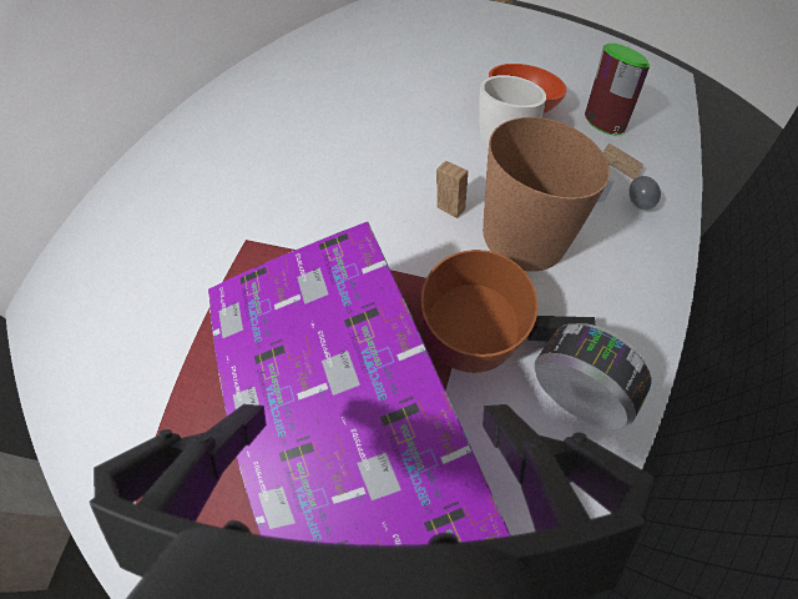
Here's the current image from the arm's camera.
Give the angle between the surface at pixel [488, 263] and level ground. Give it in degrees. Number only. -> 89
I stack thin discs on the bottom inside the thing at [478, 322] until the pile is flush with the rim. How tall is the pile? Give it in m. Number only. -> 0.05
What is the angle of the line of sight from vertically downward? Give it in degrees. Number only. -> 27
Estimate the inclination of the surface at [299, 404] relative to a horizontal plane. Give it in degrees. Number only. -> 0
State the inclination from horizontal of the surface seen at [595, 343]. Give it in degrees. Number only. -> 26
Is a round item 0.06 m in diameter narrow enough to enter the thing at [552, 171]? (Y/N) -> Y
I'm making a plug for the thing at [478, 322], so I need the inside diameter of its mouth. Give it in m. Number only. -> 0.08
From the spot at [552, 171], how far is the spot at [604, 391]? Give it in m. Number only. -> 0.21
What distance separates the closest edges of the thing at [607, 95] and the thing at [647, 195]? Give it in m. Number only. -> 0.11
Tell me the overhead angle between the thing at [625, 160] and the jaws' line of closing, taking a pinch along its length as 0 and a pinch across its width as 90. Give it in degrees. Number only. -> 43
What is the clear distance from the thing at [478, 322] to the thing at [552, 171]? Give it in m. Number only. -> 0.03
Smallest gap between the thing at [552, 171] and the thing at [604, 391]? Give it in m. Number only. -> 0.07
